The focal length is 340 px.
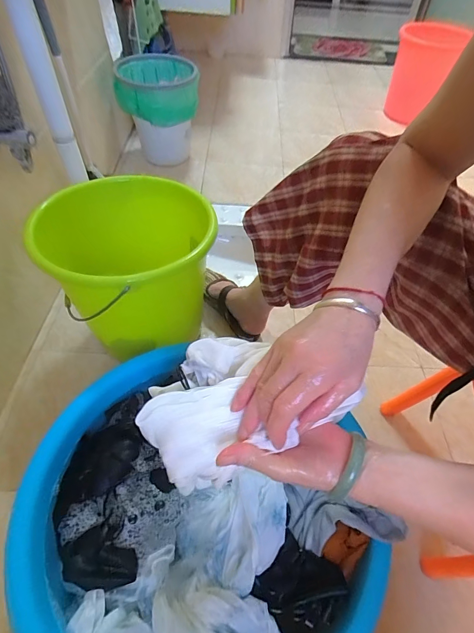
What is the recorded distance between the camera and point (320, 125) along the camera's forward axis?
1.646m

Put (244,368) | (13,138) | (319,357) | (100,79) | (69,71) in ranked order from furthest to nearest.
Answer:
(100,79) > (69,71) > (13,138) > (244,368) > (319,357)

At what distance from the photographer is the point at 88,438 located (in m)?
0.533

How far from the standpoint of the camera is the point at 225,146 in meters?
1.394

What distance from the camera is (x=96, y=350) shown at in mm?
812

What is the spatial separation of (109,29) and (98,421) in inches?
39.09

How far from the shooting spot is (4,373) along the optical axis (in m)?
0.726

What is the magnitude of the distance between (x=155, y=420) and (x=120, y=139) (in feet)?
4.982

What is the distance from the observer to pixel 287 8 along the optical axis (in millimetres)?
2105

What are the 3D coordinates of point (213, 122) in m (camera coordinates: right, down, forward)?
(-0.094, -0.801, 1.499)

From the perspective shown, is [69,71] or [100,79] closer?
[69,71]

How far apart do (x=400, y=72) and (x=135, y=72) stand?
1160 mm

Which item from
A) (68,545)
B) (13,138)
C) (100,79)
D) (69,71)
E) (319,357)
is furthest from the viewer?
(100,79)

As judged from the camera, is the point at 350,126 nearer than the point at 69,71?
No

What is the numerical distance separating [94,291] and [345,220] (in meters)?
0.381

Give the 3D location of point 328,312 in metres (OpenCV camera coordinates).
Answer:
(0.082, -0.003, 0.302)

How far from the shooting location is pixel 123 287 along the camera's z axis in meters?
0.528

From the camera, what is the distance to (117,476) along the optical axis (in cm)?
49.5

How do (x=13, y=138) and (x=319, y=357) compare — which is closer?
(x=319, y=357)

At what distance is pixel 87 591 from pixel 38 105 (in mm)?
936

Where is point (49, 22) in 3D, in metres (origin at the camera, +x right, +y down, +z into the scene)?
(-0.433, -0.681, 0.870)

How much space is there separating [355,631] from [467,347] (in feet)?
1.229

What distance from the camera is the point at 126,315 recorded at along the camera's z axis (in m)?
0.595
